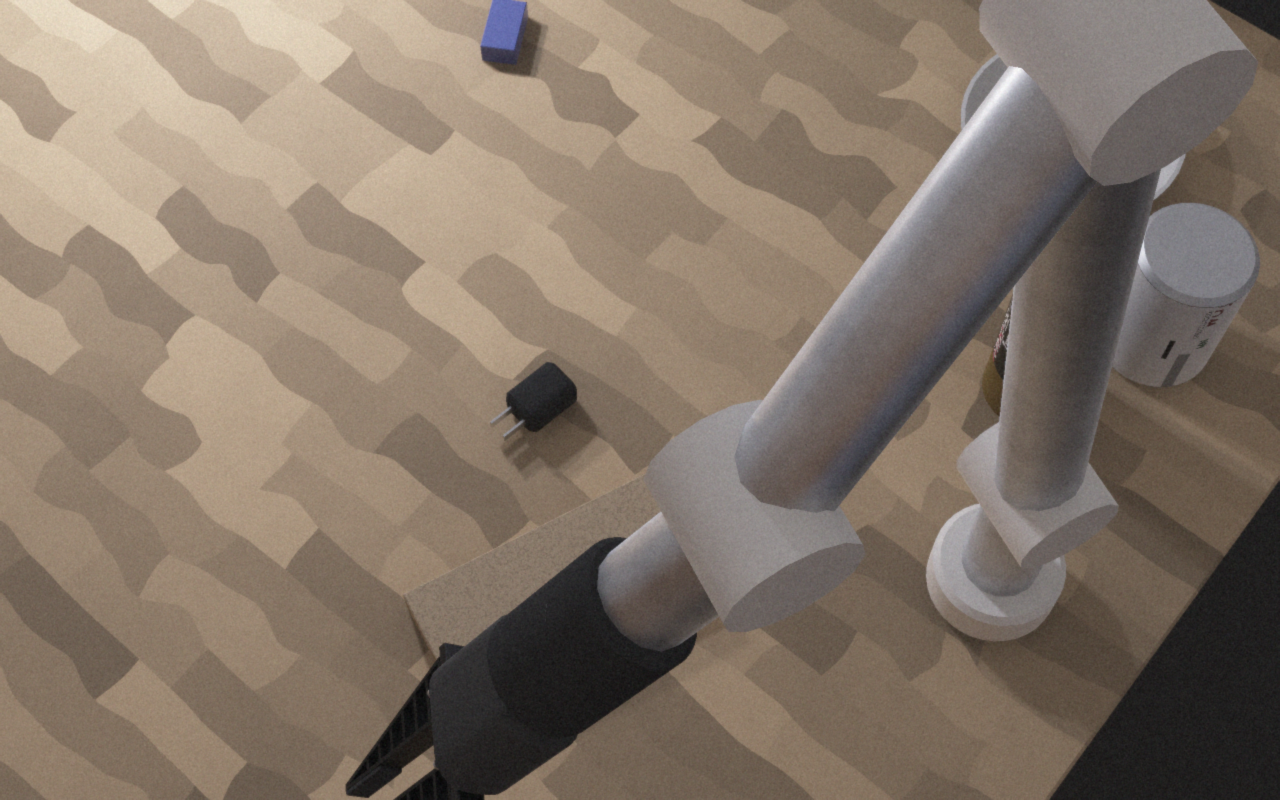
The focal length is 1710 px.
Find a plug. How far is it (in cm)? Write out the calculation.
Pixel: (538, 399)
Edges: (516, 385), (547, 423)
Size in pixels = √((547 − 516)² + (423 − 385)²) = 49 px
Real size ≈ 3.1 cm
Distance from the camera = focal length × real size ÷ size in pixels = 1710 × 3.1 ÷ 49 = 108.2 cm
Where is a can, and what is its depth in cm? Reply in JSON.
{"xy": [1184, 293], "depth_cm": 101.2}
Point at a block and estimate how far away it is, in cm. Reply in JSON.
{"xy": [504, 31], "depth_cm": 122.3}
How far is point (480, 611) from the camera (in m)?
1.015
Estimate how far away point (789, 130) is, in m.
1.202
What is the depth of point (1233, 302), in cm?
101.5
